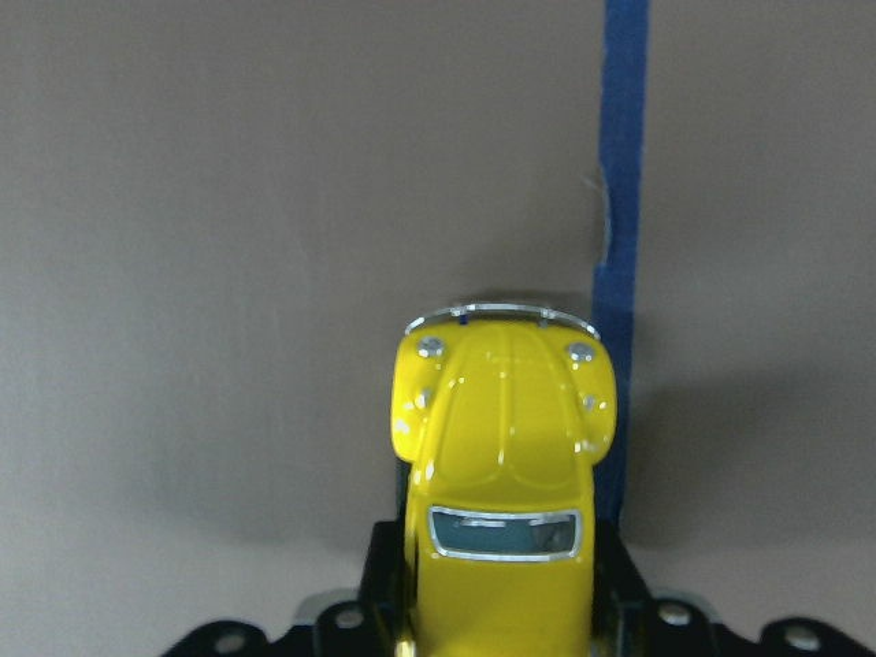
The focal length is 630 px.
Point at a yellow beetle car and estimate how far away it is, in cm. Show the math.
Pixel: (507, 397)
Endpoints: (408, 480), (591, 480)
Size in the image = 591 - 408 = 183 px
Physical size ≈ 3.8 cm
Distance = focal length · physical size / size in the image = 630 · 3.8 / 183 = 13.1 cm
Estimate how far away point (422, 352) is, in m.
0.137
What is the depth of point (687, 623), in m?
0.108
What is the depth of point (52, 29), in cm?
14.1
